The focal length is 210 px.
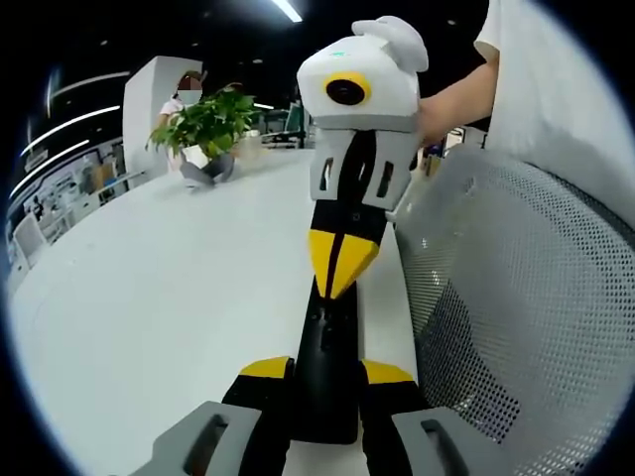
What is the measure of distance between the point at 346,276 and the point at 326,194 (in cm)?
6.1

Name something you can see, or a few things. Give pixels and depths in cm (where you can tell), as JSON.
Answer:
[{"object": "white table", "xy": [169, 288], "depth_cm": 17.4}, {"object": "black remote control", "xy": [327, 367], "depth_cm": 11.8}, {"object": "mesh chair", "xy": [516, 297]}]

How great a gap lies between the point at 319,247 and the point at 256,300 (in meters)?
0.077

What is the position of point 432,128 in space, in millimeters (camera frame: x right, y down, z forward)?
(91, -110, 142)

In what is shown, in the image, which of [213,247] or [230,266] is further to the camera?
[213,247]

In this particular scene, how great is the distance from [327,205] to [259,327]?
107 millimetres

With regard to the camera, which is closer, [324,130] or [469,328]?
[469,328]

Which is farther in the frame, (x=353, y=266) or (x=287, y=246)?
(x=287, y=246)

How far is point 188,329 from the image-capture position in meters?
0.139

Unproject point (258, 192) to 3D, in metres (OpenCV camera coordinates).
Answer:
(-0.154, -0.137, 0.432)

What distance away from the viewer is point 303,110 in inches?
53.36

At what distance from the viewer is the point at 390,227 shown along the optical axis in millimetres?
298

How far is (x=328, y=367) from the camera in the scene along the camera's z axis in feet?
0.388

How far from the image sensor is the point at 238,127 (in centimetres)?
50.8

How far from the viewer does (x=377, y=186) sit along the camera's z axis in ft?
0.445

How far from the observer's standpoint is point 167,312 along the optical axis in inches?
5.83

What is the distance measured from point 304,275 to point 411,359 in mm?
128

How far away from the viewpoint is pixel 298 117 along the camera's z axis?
1.394 metres
